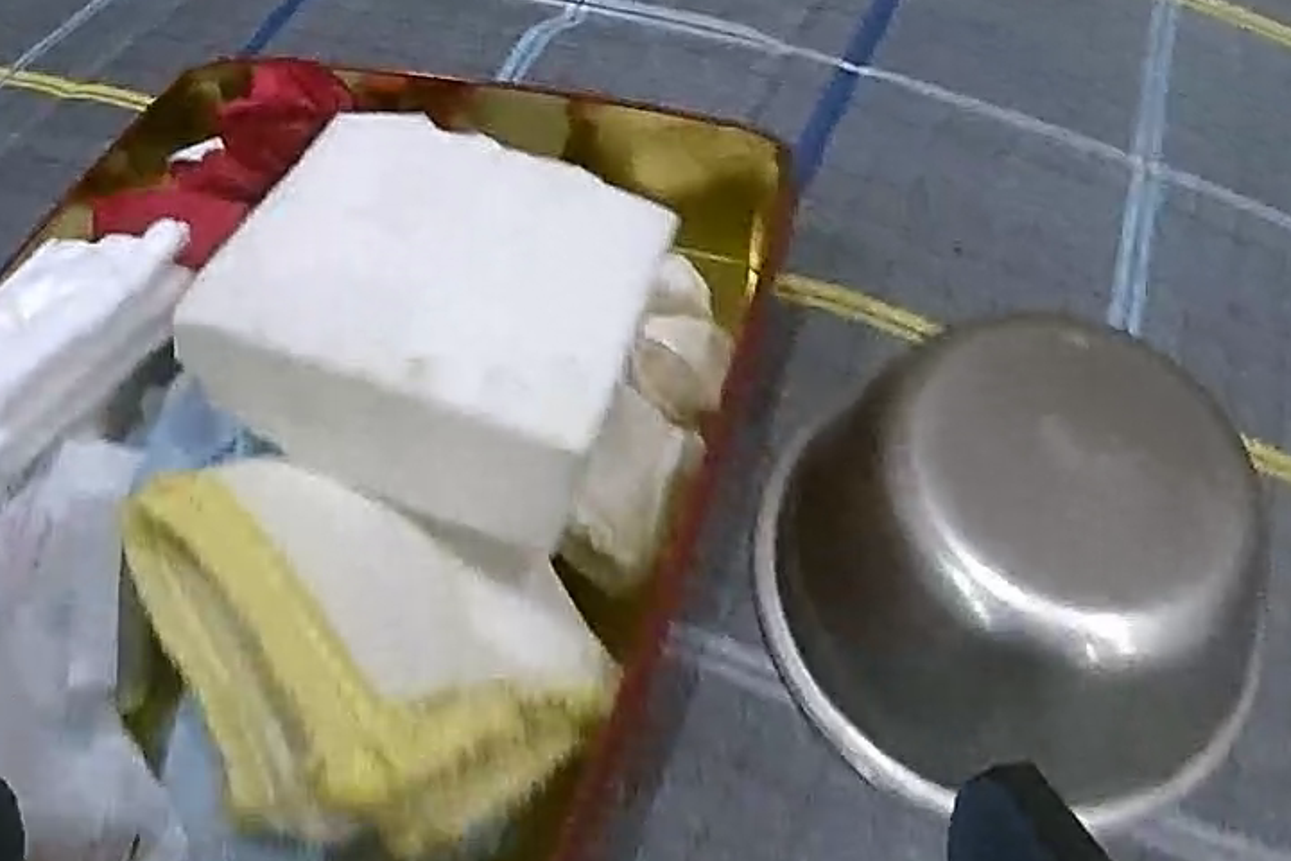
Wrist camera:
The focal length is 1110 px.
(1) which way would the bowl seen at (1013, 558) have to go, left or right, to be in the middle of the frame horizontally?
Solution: left
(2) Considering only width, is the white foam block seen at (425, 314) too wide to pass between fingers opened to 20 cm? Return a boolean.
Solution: false
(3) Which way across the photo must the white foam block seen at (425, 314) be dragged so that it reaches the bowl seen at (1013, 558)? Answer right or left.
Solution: right
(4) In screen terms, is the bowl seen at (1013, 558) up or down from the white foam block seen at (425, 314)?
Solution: down
